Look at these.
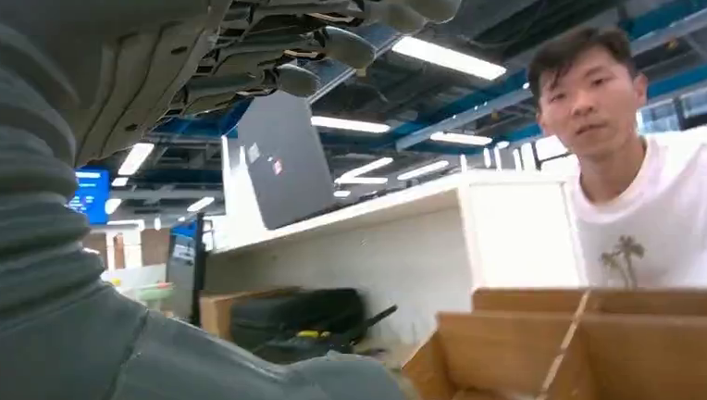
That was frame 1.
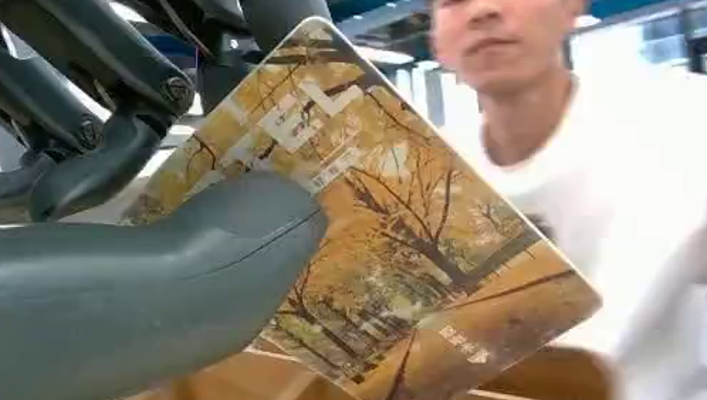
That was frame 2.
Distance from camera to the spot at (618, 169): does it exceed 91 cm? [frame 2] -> No
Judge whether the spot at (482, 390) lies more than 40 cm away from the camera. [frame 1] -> No
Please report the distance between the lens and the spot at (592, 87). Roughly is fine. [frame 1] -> Around 60 cm
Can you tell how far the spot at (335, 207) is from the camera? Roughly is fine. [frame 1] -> Around 59 cm
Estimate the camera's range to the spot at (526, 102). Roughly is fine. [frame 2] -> Around 70 cm
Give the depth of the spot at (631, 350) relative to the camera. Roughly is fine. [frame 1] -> Around 18 cm
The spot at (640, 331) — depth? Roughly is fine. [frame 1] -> Around 18 cm
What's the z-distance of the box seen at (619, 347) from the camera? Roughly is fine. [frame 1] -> Around 19 cm
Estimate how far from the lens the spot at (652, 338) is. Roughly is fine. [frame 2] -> Around 67 cm
